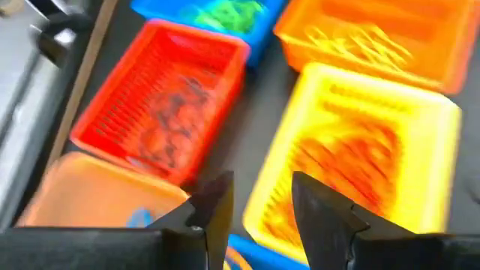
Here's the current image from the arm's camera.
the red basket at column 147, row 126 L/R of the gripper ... left
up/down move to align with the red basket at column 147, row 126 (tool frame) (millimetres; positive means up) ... -26
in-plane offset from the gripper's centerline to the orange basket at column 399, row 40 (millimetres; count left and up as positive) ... [-168, 65]
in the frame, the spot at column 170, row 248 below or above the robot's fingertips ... below
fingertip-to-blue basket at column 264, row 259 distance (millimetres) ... 81
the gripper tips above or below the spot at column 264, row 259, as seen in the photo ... above
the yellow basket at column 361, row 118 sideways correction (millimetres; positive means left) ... -106
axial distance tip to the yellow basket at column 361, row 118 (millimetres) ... 134
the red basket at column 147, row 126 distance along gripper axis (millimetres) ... 165
